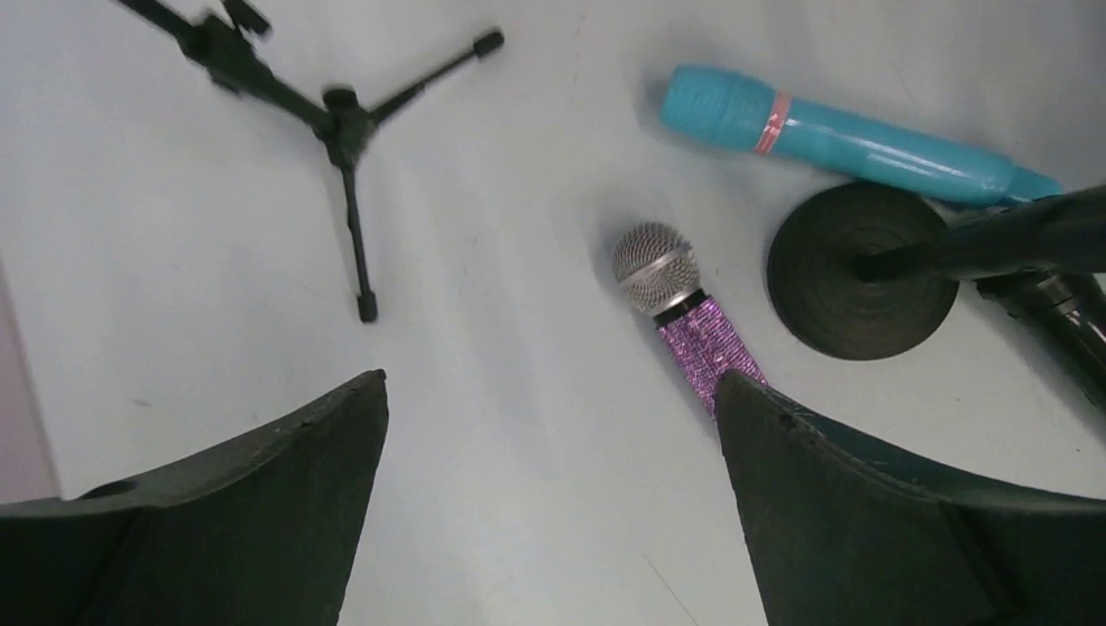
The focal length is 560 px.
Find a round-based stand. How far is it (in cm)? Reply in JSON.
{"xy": [862, 320], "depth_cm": 33.7}
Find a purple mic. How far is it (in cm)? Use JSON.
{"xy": [655, 257], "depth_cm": 32.3}
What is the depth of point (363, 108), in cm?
36.1
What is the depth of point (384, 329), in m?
0.393
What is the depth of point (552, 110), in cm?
37.9
